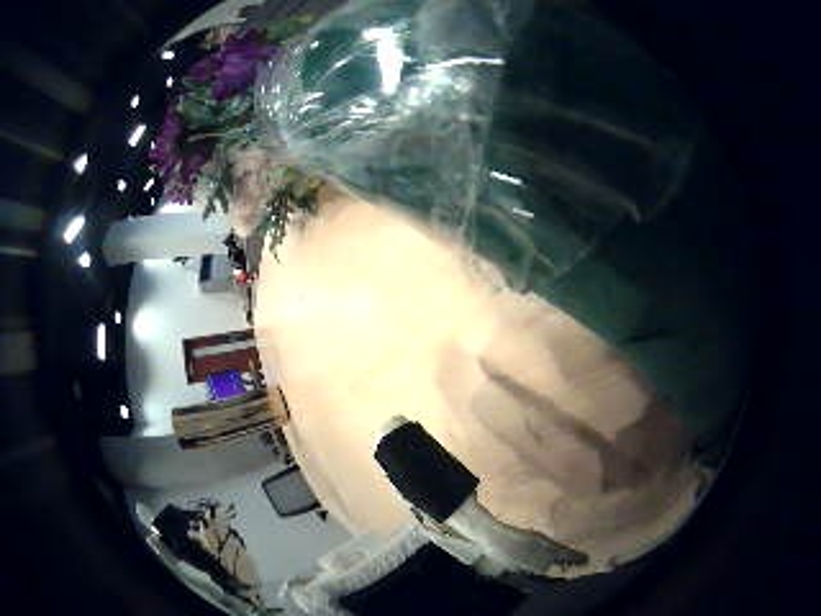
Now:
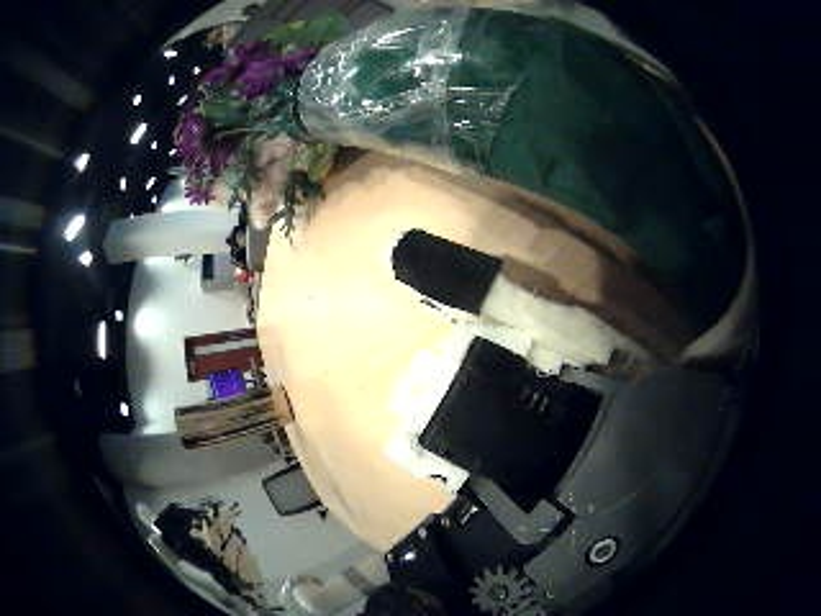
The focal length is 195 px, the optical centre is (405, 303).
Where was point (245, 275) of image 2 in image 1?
[243, 277]
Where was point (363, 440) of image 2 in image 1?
[356, 442]
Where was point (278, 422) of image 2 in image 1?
[276, 422]
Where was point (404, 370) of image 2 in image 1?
[391, 378]
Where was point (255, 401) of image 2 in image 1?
[254, 401]
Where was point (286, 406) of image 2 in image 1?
[283, 407]
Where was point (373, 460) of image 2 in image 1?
[366, 462]
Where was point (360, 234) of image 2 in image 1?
[350, 245]
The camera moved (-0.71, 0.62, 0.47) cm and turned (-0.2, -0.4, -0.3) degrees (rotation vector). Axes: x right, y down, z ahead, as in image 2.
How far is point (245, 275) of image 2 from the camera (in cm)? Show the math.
Match in image 1: (243, 277)
Lens distortion: too large to triangulate
Depth ≈ 260.7 cm
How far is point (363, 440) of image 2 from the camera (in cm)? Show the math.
Match in image 1: (356, 442)
Lens distortion: too large to triangulate
Depth ≈ 16.0 cm
